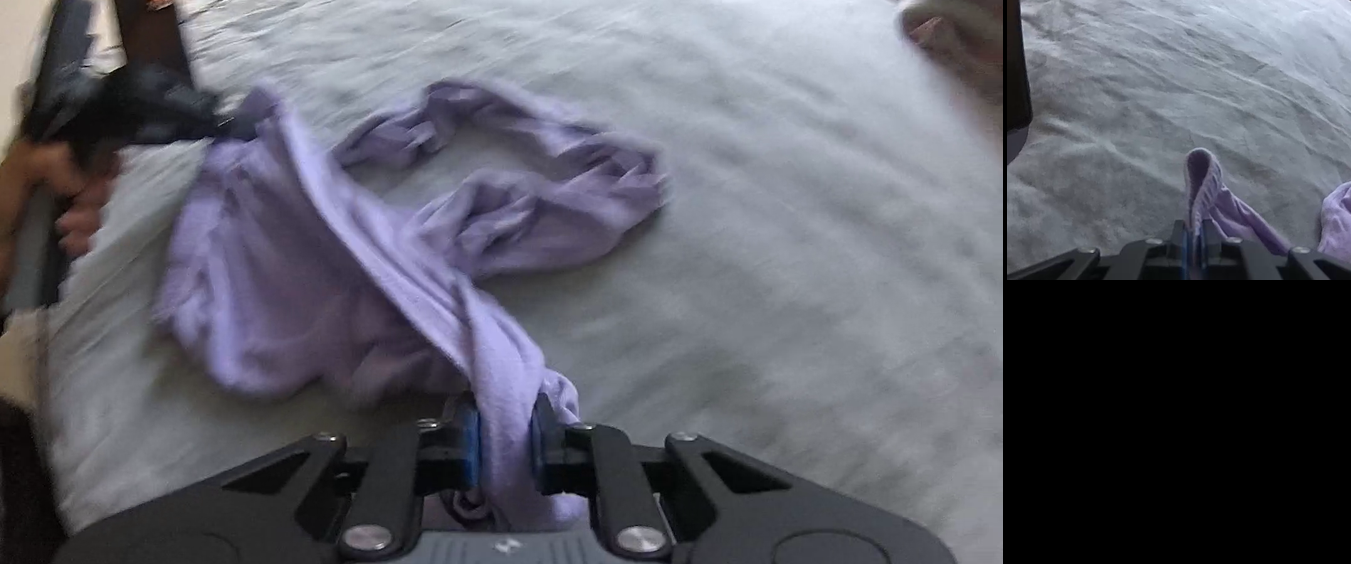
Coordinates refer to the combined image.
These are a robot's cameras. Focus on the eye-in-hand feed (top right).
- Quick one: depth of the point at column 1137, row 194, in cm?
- 19.5 cm
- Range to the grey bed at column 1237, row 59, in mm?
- 370 mm
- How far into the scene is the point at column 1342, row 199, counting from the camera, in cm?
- 22.6 cm
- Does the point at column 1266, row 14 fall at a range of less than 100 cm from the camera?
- yes
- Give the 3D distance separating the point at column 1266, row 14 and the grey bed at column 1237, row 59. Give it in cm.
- 25.0 cm
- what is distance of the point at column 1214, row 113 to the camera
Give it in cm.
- 27.9 cm
